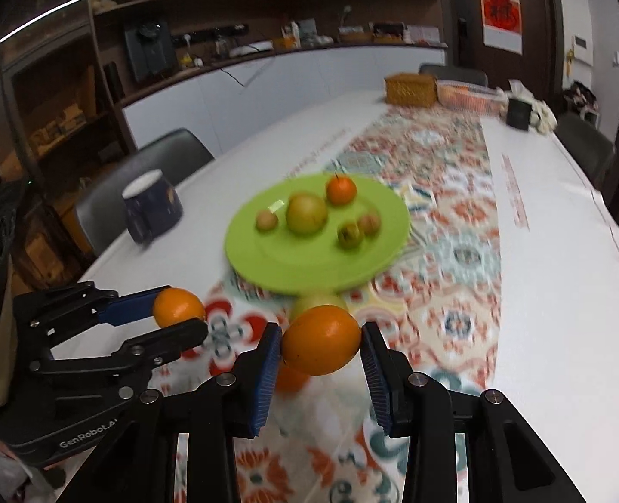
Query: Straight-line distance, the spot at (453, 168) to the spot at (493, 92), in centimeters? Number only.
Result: 67
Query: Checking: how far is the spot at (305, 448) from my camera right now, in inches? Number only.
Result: 6
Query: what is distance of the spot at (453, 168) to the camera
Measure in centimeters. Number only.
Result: 40
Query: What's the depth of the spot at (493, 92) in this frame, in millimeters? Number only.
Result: 667
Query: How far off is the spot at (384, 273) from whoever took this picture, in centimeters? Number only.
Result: 26
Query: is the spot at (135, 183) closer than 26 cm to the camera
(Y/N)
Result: N
